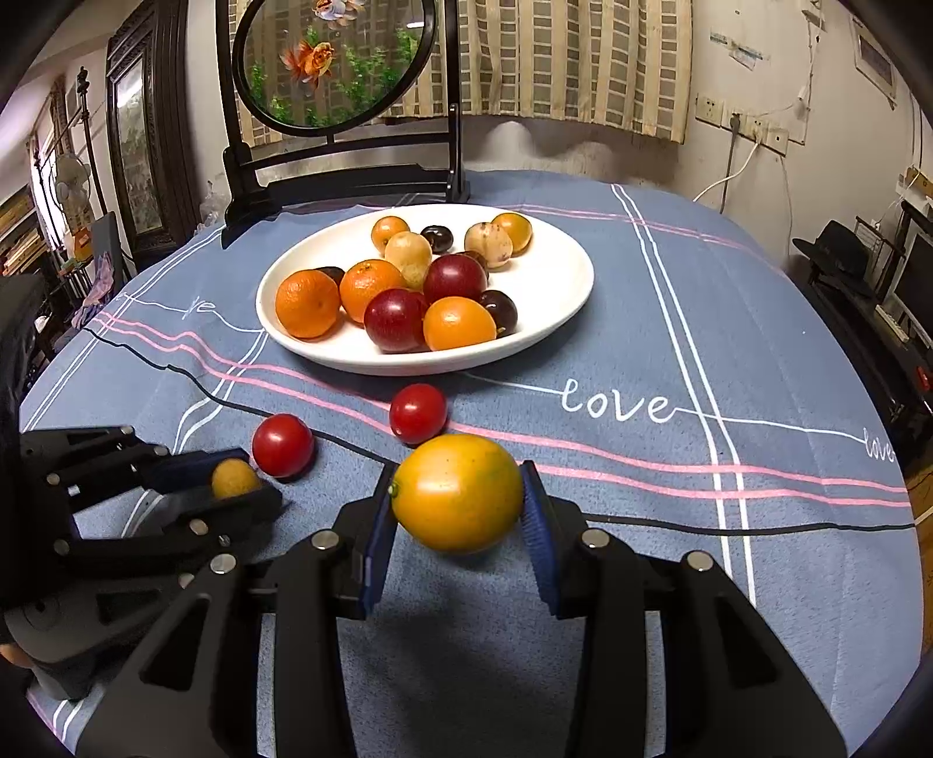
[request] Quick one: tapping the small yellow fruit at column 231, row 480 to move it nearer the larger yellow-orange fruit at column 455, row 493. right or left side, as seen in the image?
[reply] left
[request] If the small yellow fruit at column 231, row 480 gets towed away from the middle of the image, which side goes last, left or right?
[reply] right
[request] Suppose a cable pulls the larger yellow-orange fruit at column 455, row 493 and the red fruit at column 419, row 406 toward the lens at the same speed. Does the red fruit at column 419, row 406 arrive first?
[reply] no
